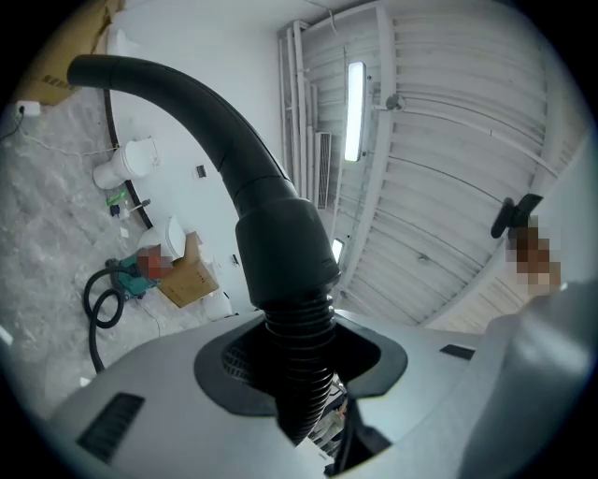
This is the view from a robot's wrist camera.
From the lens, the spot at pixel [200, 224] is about 199 centimetres away.
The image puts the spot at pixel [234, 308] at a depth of 344 centimetres.
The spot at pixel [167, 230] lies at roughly 121 centimetres from the camera.
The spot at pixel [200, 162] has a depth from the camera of 158 centimetres.
